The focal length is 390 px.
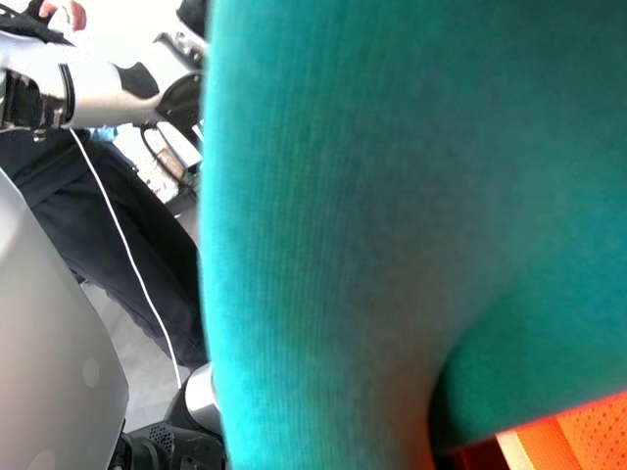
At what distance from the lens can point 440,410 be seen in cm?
6.3

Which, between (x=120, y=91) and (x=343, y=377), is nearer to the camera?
(x=343, y=377)

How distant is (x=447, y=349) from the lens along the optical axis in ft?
0.197

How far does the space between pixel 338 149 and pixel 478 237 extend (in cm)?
2.5

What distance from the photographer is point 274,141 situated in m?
0.044

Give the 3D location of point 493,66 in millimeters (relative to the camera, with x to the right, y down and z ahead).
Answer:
(23, -21, 47)

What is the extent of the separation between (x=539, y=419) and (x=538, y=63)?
0.179ft

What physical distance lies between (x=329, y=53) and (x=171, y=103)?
35.6cm

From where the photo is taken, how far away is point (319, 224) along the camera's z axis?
4.8cm

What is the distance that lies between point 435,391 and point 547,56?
0.166ft

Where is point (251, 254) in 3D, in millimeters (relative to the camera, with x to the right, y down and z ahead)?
(-7, 2, 49)

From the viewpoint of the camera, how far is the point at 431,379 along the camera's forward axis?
0.199 feet

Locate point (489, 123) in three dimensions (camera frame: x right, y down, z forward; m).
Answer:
(0.023, -0.014, 0.049)

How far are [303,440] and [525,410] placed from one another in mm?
36

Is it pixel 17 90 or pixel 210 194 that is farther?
pixel 17 90

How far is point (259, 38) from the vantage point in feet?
0.130

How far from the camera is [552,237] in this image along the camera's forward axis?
0.055m

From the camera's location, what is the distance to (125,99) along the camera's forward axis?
334mm

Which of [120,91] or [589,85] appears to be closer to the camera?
[589,85]

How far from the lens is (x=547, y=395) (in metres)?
0.060
